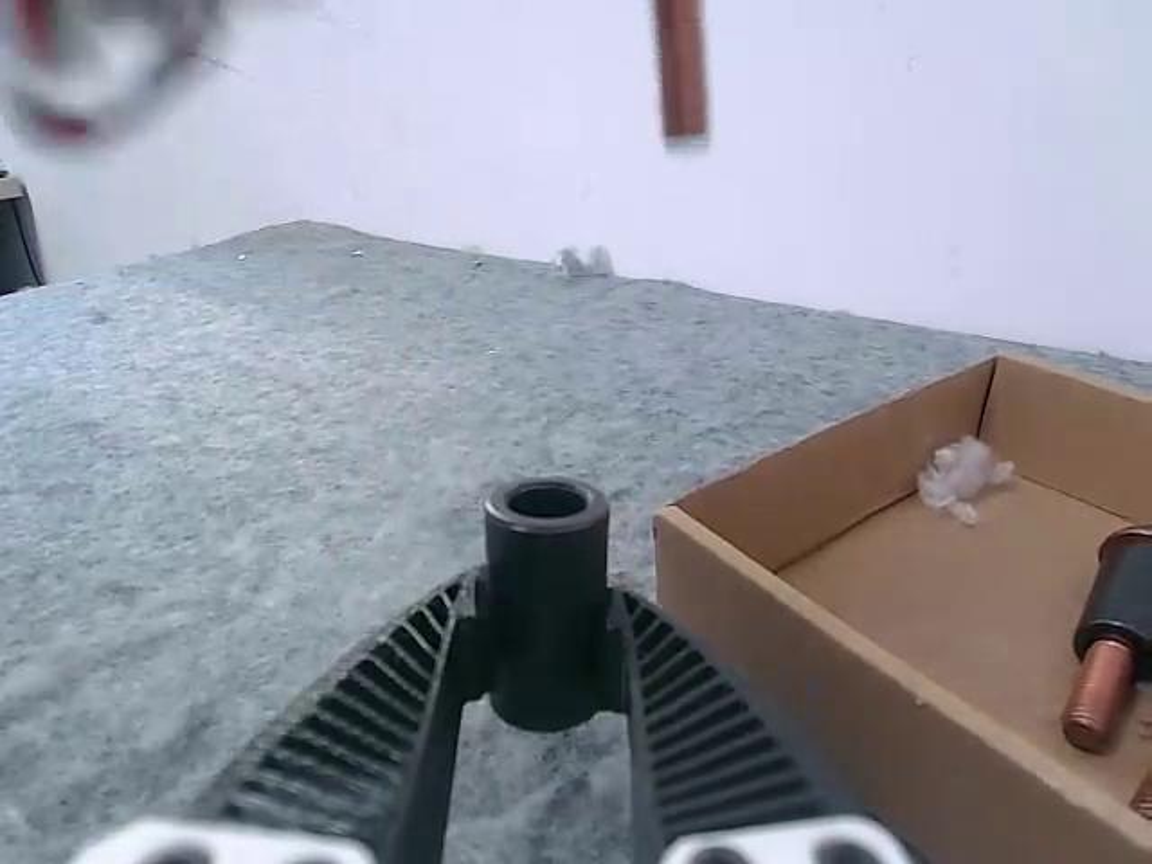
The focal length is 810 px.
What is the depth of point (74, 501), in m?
0.28
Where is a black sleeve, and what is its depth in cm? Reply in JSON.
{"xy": [546, 540], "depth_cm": 10.7}
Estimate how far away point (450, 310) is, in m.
0.47
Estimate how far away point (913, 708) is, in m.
0.14
